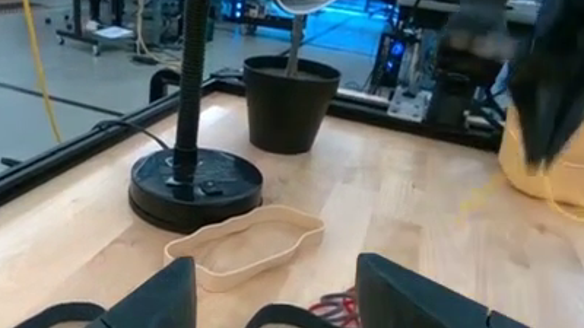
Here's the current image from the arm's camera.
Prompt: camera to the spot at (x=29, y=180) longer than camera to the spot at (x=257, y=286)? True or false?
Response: True

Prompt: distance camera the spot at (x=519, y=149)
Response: 58.6 cm

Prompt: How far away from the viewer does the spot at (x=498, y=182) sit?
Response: 61.0 cm

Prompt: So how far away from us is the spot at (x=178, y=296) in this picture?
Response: 8.0 cm

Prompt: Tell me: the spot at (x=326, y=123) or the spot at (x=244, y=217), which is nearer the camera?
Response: The spot at (x=244, y=217)

